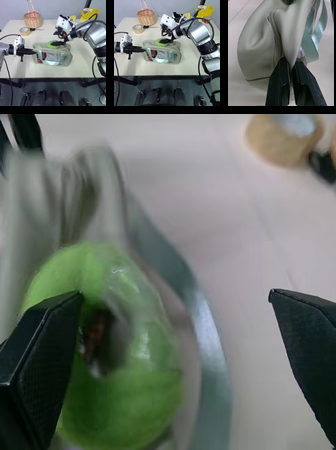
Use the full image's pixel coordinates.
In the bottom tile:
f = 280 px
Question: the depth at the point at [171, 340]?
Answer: ~96 millimeters

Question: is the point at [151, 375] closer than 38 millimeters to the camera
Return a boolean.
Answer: false

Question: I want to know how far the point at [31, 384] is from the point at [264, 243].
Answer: ~324 millimeters

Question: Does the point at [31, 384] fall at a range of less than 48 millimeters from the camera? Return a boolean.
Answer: false

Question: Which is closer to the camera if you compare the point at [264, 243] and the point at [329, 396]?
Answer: the point at [329, 396]

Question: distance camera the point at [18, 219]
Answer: ~130 millimeters

